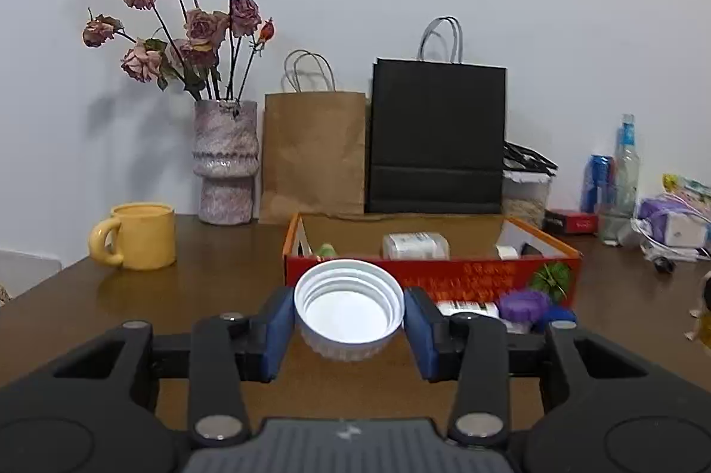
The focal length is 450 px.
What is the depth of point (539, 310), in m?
0.402
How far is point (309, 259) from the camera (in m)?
0.424
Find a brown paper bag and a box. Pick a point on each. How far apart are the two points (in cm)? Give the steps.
Brown paper bag: pixel (315, 133), depth: about 85.4 cm
Box: pixel (473, 275), depth: about 43.9 cm
Gap in the image plane: about 27.7 cm
Depth gap = 85.4 - 43.9 = 41.5 cm
Distance = sqrt(gap in the image plane^2 + depth gap^2) = sqrt(27.7^2 + 41.5^2) = 49.9 cm
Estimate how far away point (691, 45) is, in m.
0.860
